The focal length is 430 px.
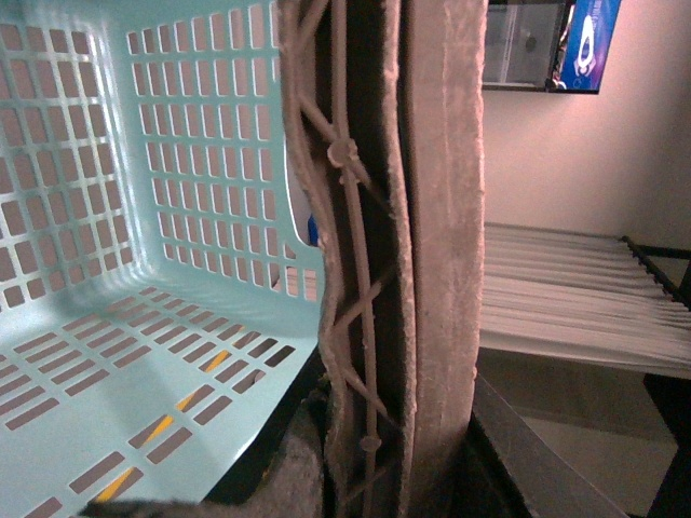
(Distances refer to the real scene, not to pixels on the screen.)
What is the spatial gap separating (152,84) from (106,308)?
17.2 cm

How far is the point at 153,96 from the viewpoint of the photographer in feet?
1.028

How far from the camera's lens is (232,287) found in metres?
0.347

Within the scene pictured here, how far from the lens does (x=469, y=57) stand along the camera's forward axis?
0.069 metres

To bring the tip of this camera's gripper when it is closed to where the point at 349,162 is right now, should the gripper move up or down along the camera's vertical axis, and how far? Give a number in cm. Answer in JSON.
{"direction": "up", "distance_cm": 3.5}

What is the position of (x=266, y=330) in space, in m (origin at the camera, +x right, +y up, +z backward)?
(-0.057, -0.049, -0.316)

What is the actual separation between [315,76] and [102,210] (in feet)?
1.041

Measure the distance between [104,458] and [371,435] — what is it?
209 millimetres

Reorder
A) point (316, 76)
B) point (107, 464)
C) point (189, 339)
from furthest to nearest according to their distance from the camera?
1. point (189, 339)
2. point (107, 464)
3. point (316, 76)

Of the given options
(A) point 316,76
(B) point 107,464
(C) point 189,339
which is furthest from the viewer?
(C) point 189,339

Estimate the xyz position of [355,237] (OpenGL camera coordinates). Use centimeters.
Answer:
(0.2, 0.4, -7.3)

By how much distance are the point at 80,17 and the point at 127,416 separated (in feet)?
0.849

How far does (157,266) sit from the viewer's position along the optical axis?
370 mm

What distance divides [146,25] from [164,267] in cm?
18.4

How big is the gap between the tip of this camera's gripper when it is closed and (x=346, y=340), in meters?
0.030

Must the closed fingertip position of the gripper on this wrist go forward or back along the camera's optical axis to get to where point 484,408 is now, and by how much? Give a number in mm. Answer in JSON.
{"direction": "back", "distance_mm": 29}

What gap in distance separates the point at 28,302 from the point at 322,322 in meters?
0.313

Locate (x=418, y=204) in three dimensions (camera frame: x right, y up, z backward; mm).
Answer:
(12, 10, -71)

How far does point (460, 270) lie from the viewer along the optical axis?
7.3 cm

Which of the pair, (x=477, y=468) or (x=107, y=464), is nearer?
(x=477, y=468)

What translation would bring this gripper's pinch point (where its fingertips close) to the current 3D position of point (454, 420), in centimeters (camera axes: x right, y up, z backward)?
(0.9, -0.8, 2.8)

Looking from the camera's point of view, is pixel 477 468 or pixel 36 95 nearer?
pixel 477 468

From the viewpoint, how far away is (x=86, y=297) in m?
0.331

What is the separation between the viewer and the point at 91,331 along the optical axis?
1.013 feet

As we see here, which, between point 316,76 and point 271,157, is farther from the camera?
point 271,157

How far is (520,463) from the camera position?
0.063 meters

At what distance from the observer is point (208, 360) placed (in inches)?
11.38
